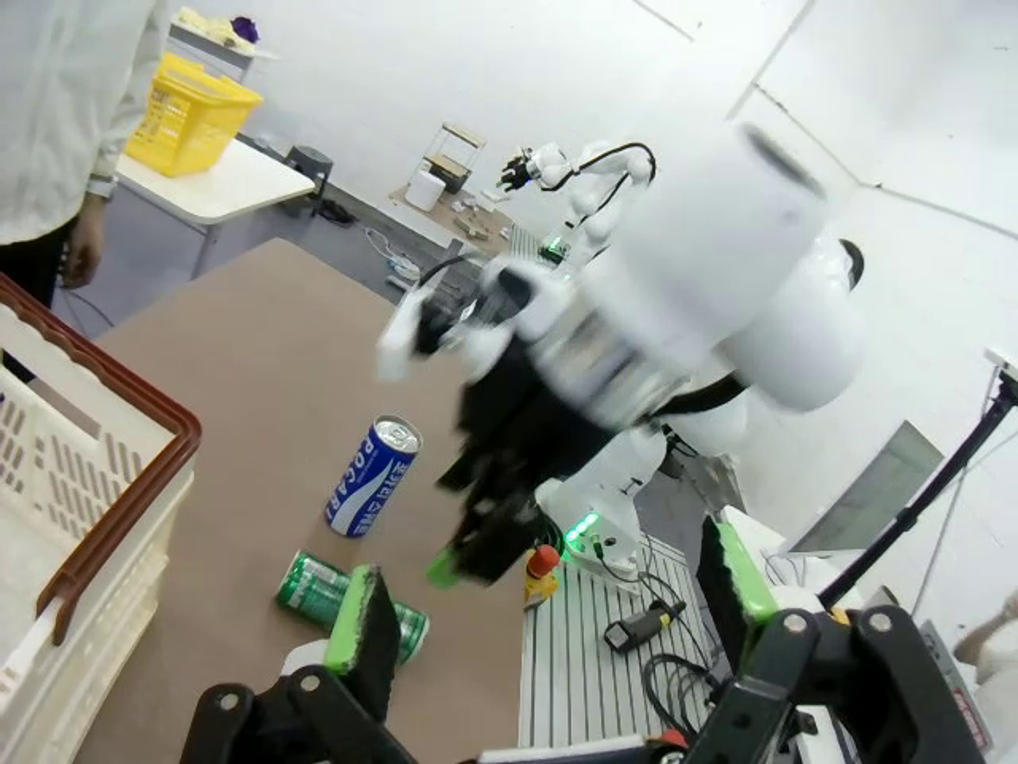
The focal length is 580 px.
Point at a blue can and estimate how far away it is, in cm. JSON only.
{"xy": [387, 452], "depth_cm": 51.8}
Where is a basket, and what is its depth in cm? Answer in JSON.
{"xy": [196, 112], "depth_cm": 88.5}
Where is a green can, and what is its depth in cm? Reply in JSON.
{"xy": [312, 588], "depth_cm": 44.4}
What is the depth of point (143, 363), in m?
0.569
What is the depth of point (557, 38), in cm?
303.5
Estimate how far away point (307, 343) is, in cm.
81.1
